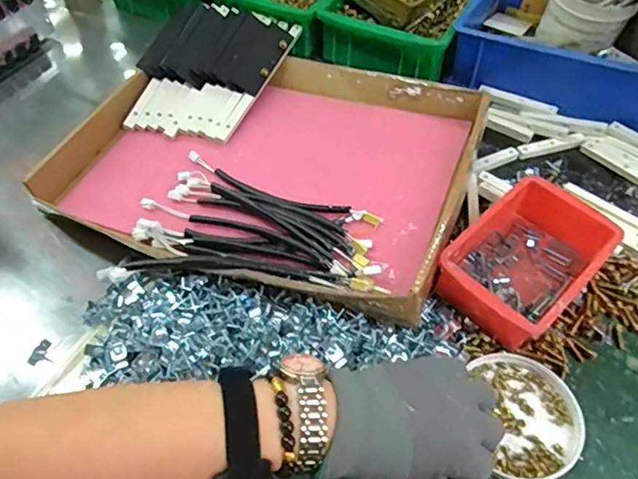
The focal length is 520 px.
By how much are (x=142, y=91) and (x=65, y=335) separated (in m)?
0.321

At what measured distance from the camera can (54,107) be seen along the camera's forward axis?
2.396 ft

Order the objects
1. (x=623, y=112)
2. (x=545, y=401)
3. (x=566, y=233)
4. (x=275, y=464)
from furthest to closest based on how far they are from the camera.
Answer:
1. (x=623, y=112)
2. (x=566, y=233)
3. (x=545, y=401)
4. (x=275, y=464)

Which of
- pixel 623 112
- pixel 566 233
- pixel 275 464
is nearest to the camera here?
pixel 275 464

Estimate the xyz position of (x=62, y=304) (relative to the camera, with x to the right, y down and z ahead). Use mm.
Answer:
(-260, 66, 511)

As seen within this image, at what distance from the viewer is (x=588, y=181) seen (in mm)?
585

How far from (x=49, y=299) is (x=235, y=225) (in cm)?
20.8

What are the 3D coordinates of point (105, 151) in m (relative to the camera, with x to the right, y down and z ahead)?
(-0.266, -0.109, 0.630)

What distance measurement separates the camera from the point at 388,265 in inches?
18.57

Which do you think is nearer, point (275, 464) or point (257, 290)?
point (275, 464)

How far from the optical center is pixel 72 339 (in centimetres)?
48.2

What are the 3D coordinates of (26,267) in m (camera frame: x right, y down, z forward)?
(-0.322, 0.031, 0.554)

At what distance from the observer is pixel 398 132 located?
23.33 inches

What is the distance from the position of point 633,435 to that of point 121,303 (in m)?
0.449

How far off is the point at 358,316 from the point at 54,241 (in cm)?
35.8

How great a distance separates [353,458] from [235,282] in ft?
0.668

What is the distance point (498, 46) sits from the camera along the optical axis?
2.019 ft

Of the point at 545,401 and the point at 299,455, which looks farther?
the point at 545,401

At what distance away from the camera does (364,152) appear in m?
0.572

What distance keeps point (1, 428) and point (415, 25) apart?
63.4 centimetres

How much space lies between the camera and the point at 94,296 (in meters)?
0.509

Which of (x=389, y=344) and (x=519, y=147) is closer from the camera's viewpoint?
(x=389, y=344)

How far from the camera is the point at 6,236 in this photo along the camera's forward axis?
1.898ft
